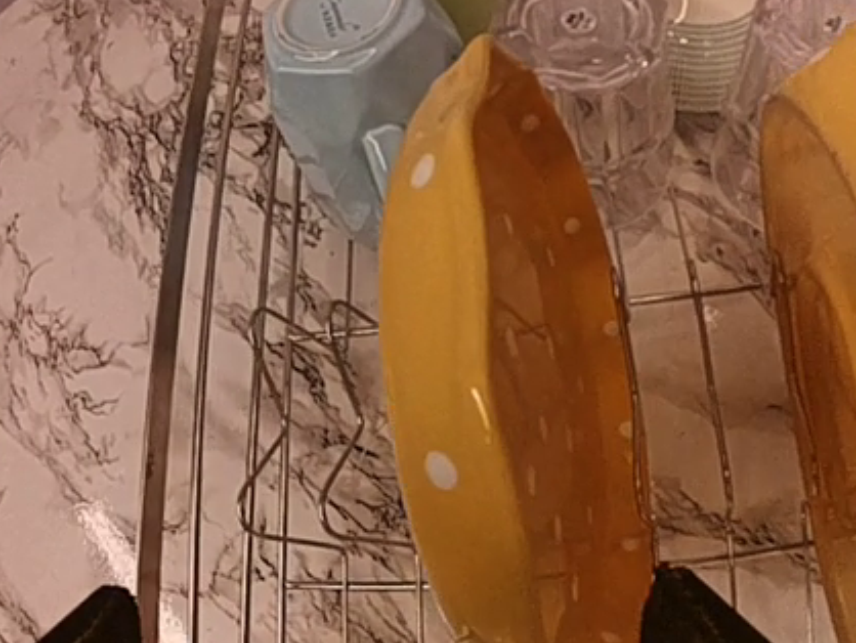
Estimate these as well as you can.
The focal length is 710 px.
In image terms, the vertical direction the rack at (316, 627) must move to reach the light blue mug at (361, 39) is up.
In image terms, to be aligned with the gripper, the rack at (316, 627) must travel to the right.
